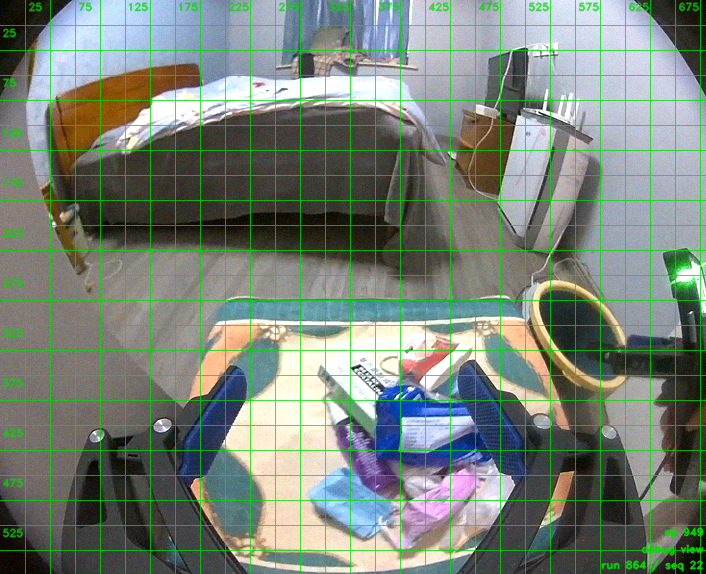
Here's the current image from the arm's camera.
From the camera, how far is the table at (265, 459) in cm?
Roughly 25.2 cm.
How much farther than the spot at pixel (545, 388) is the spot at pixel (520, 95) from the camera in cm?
Roughly 67.4 cm.
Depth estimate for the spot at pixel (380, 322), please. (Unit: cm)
Roughly 39.9 cm.
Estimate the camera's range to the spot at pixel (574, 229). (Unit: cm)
Roughly 90.7 cm.
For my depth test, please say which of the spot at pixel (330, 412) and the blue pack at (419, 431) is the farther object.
The spot at pixel (330, 412).
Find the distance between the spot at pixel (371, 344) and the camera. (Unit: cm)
Roughly 37.8 cm.
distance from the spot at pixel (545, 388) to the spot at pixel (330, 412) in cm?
Roughly 30.6 cm.
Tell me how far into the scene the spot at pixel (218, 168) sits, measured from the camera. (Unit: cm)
Roughly 80.3 cm.
